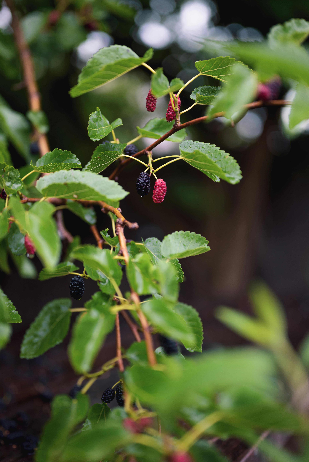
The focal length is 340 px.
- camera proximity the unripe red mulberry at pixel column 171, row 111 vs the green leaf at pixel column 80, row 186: The green leaf.
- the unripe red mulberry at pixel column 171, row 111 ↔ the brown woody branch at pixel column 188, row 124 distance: 3 cm.
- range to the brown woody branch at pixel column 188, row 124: 27 cm.
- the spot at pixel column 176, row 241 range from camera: 26 cm.
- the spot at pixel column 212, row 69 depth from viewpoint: 26 cm.
